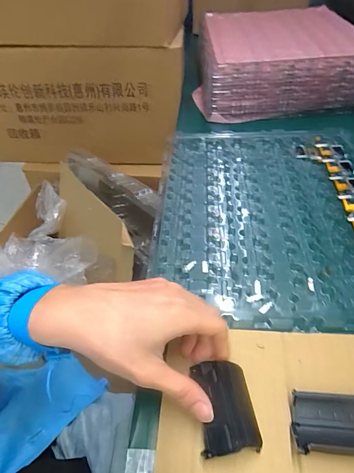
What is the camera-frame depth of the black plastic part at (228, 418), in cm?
26.1
